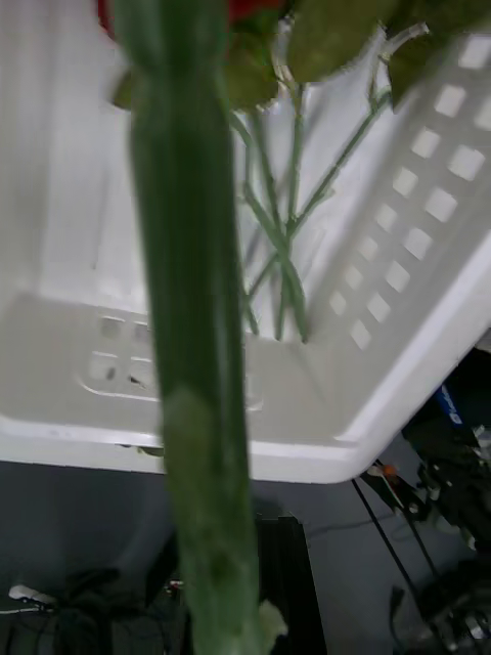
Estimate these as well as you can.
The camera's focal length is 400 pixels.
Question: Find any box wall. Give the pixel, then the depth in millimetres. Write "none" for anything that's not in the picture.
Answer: (389, 337), 263 millimeters

